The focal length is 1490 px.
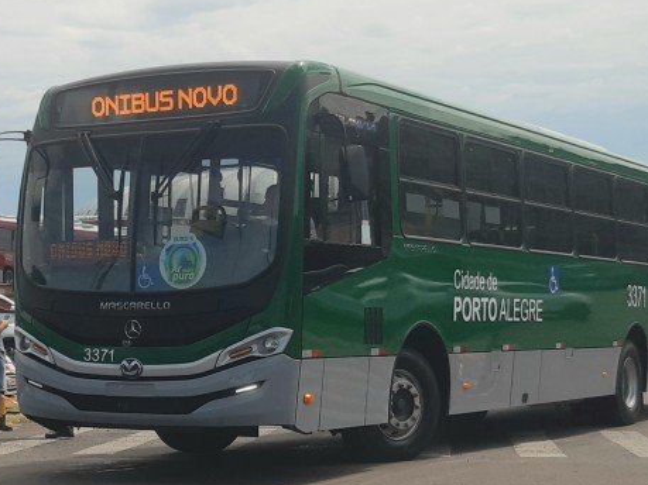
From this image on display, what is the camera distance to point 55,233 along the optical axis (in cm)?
1304

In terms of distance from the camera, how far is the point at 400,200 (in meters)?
14.0

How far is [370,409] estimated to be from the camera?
13294 mm

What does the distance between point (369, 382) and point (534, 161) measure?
5.08m

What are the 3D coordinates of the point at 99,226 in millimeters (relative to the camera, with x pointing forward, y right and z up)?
(12719, -1918, 139)

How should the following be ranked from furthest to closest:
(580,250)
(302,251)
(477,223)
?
(580,250), (477,223), (302,251)

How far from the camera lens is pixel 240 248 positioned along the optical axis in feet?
40.2

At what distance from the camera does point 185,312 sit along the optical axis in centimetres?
1222

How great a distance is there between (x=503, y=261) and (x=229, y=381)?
5049 mm

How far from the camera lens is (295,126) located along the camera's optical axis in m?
12.4

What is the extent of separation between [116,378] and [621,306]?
9472 mm

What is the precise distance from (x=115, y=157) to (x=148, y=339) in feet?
5.52

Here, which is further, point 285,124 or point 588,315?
point 588,315

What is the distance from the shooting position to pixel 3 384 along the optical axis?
18.8 m

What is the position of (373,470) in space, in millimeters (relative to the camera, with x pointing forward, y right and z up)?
(13515, 450, -2078)

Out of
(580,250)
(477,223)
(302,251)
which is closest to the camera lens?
(302,251)

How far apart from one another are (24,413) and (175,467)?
190 cm

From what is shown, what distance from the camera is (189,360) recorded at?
1215 centimetres

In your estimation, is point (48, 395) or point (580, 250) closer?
point (48, 395)

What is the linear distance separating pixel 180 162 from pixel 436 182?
3.21 m

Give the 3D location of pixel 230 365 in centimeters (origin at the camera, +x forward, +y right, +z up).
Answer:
(1206, -76, -100)

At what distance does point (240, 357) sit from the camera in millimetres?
12085

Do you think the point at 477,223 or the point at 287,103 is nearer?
the point at 287,103
